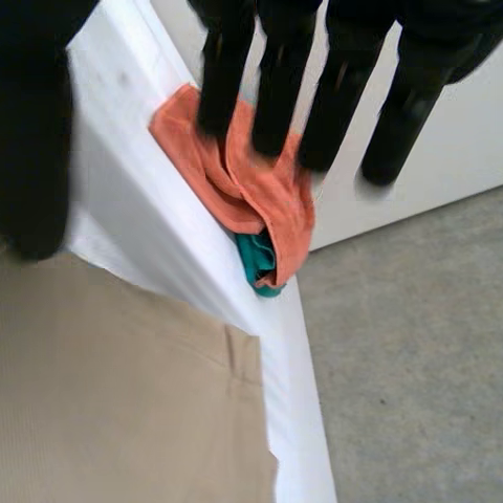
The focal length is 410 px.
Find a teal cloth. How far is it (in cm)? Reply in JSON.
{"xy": [254, 258], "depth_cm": 52.1}
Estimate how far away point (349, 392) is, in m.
0.683
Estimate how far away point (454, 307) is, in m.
0.692
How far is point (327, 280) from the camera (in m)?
0.858
